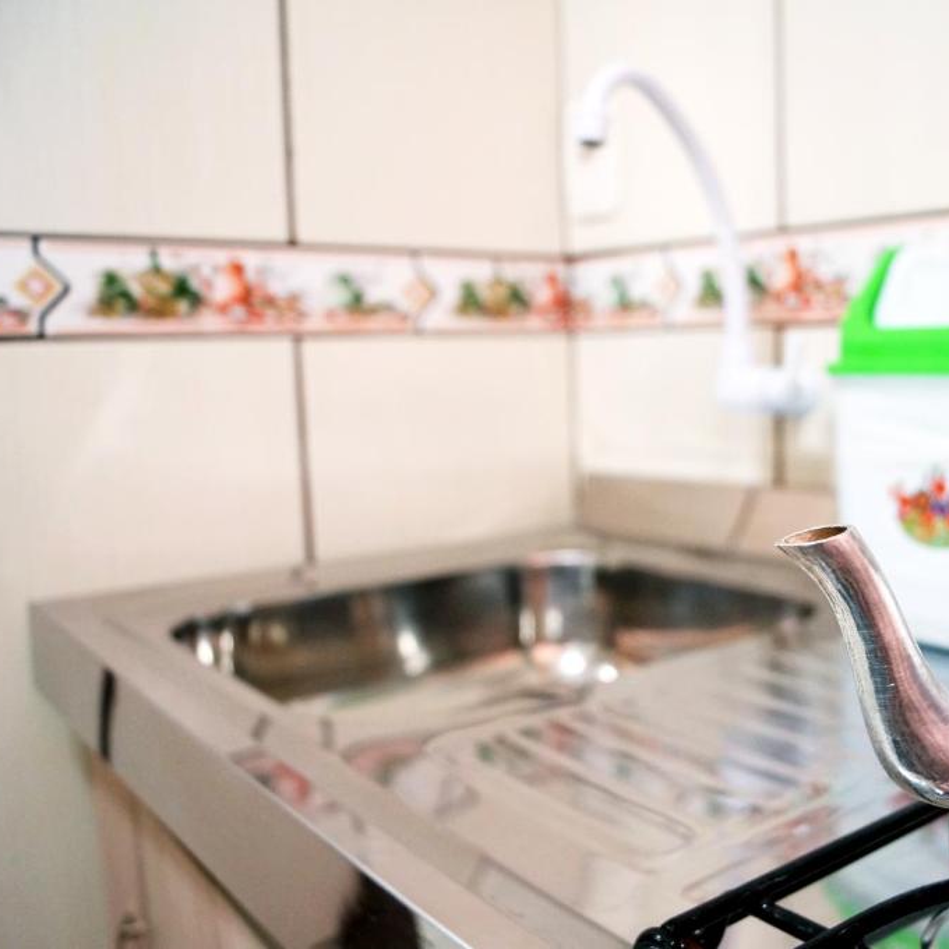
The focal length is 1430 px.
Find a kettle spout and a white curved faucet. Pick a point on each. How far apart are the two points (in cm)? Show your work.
Kettle spout: at (916, 695), depth ~ 51.9 cm
White curved faucet: at (733, 284), depth ~ 99.8 cm
Difference in the image plane ~ 21.7 cm
Depth difference = 99.8 - 51.9 = 47.9 cm
Distance = sqrt(difference in the image plane**2 + depth difference**2) = sqrt(21.7**2 + 47.9**2) = 52.6 cm
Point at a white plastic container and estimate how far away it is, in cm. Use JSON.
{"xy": [945, 437], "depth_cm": 78.9}
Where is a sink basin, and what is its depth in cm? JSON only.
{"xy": [482, 627], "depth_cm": 107.6}
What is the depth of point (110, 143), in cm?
95.2
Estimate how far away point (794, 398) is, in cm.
98.8
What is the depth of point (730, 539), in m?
1.058
